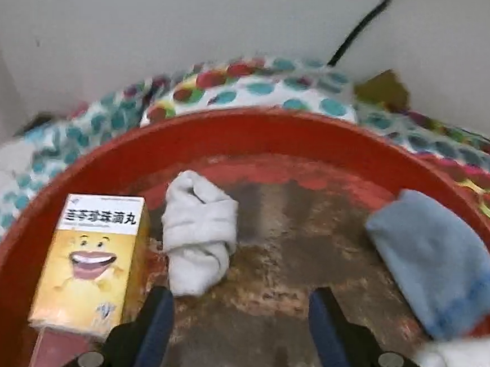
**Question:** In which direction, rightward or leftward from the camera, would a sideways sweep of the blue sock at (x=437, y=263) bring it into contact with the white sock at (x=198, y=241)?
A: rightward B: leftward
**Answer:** B

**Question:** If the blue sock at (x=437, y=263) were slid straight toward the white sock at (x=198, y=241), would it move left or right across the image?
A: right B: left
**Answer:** B

